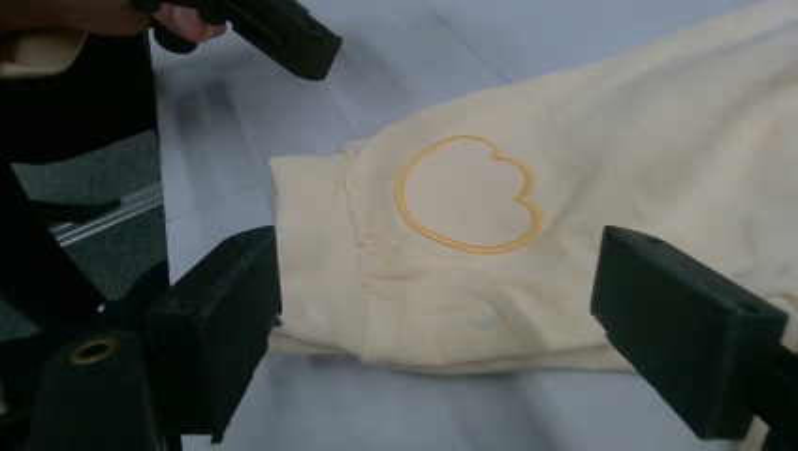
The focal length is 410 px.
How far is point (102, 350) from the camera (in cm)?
6.2
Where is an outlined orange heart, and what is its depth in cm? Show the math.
Pixel: (514, 245)
Edges: (396, 194), (529, 194)
Size in the image = 529 - 396 = 133 px
Real size ≈ 5.5 cm
Depth = focal length * real size / size in the image = 410 * 5.5 / 133 = 17.0 cm
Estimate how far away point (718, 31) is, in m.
0.21
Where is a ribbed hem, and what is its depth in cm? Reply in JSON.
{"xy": [322, 316], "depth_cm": 13.6}
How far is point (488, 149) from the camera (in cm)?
18.5
